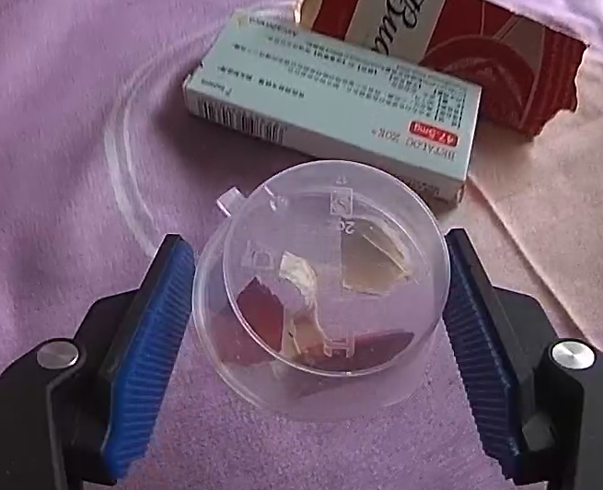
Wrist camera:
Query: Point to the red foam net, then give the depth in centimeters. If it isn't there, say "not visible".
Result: not visible
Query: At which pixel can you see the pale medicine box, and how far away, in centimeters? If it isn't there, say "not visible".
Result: 335,112, 19 cm
